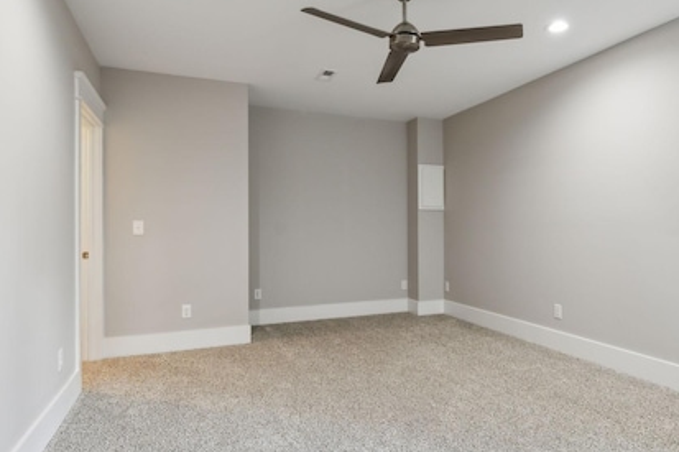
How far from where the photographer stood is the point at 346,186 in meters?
5.53

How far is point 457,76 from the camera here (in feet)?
13.0

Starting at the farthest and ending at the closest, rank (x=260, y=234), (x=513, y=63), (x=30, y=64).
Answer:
1. (x=260, y=234)
2. (x=513, y=63)
3. (x=30, y=64)

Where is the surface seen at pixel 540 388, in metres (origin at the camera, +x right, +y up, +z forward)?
(1.34, -1.08, 2.90)

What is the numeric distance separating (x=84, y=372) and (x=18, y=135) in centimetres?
211

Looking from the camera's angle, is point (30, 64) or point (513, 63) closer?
point (30, 64)

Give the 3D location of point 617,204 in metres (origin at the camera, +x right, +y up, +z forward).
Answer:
(2.08, 0.16, 3.21)

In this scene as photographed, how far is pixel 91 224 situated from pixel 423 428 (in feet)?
10.0

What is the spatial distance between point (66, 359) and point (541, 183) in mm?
3772

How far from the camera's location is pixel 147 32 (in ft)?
10.9

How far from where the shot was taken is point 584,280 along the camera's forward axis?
3.49 meters

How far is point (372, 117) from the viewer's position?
5.58 meters

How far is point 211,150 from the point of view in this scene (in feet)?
14.1

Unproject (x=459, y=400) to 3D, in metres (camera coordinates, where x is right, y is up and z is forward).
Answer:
(0.76, -1.09, 2.78)

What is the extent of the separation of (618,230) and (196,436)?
10.1 ft

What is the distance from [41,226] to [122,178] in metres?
1.71

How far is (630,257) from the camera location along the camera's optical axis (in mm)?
3105

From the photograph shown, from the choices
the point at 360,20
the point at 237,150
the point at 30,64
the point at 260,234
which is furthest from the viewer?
the point at 260,234

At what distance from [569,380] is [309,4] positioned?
9.86 ft

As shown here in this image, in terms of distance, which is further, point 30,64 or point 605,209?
point 605,209

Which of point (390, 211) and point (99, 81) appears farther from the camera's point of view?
point (390, 211)

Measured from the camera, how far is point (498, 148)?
14.9 feet

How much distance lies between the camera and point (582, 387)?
2892 millimetres
